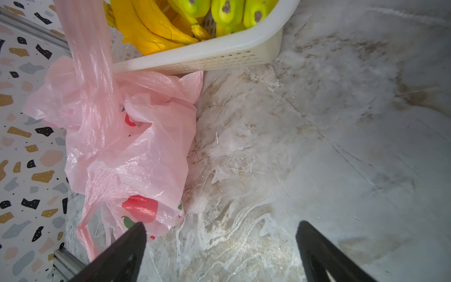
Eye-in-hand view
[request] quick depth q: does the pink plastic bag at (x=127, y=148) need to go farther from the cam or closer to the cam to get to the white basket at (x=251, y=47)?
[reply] Closer
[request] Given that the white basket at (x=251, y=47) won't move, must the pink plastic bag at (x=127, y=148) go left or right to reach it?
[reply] Right
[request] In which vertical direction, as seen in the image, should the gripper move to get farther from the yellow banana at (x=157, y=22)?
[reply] Down
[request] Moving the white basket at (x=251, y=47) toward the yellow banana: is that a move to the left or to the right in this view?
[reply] Left
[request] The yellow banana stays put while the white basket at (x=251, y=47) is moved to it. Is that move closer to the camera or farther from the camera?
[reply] Farther
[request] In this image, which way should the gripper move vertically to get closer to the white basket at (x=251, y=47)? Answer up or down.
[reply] Up
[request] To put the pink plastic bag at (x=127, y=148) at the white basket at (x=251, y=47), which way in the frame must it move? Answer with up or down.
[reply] Up
